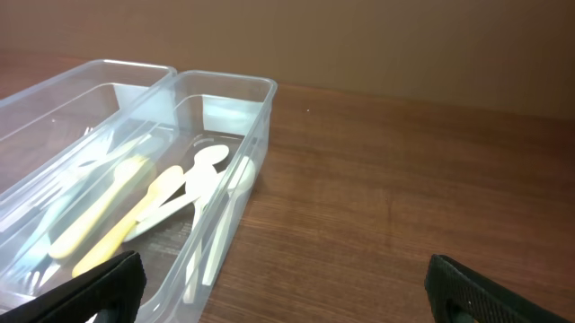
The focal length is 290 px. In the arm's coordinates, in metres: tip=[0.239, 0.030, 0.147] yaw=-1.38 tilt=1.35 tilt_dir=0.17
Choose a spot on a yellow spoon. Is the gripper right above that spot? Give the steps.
Yellow spoon: at (168, 182)
Where the gripper would land: below the picture
Gap right in the picture ~ -0.125 m
Gap up in the picture ~ 0.195 m
Picture right, in the arm's axes = (cos(yaw), sin(yaw)) = (cos(-1.38), sin(-1.38)) = (0.190, -0.982)
Picture up, in the arm's axes = (-sin(yaw), cos(yaw)) = (0.982, 0.190)
Move = gap right * picture right + gap up * picture up = -0.125 * (0.190, -0.982) + 0.195 * (0.982, 0.190) = (0.168, 0.160) m
Goal = tip + move = (0.239, 0.030) + (0.168, 0.160) = (0.407, 0.190) m
Length of the move = sqrt(0.168**2 + 0.160**2) = 0.232 m
Lined up (within 0.02 m)? 0.232 >= 0.02, so no
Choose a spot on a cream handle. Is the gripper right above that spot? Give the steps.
Cream handle: at (70, 238)
Where the gripper would land: below the picture
Gap right in the picture ~ -0.199 m
Gap up in the picture ~ 0.122 m
Picture right, in the arm's axes = (cos(yaw), sin(yaw)) = (cos(-1.38), sin(-1.38)) = (0.190, -0.982)
Picture up, in the arm's axes = (-sin(yaw), cos(yaw)) = (0.982, 0.190)
Move = gap right * picture right + gap up * picture up = -0.199 * (0.190, -0.982) + 0.122 * (0.982, 0.190) = (0.082, 0.219) m
Goal = tip + move = (0.239, 0.030) + (0.082, 0.219) = (0.321, 0.249) m
Length of the move = sqrt(0.082**2 + 0.219**2) = 0.234 m
Lined up (within 0.02 m)? 0.234 >= 0.02, so no
